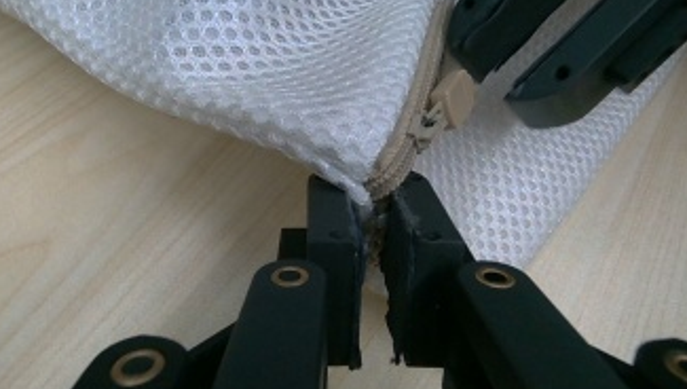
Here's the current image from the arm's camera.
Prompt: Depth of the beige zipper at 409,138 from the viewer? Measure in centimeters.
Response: 9 cm

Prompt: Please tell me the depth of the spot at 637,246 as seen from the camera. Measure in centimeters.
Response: 15 cm

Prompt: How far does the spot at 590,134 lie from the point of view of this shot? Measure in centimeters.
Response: 16 cm

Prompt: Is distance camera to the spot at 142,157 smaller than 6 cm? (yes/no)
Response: no

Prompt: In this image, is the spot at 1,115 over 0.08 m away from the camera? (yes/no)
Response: yes

